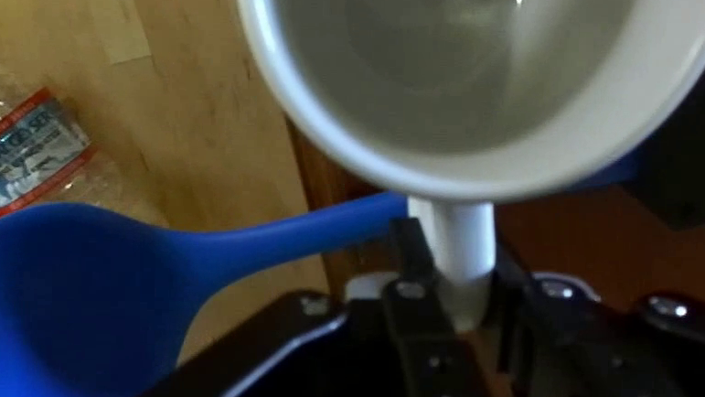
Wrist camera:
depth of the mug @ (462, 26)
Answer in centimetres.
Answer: It's roughly 18.5 cm from the lens.
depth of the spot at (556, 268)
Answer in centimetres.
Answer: It's roughly 25.2 cm from the lens.
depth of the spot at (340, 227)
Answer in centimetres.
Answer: It's roughly 22.8 cm from the lens.
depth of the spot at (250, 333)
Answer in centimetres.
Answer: It's roughly 11.2 cm from the lens.
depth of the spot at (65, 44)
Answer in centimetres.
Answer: It's roughly 35.1 cm from the lens.
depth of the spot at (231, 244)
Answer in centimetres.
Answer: It's roughly 23.5 cm from the lens.
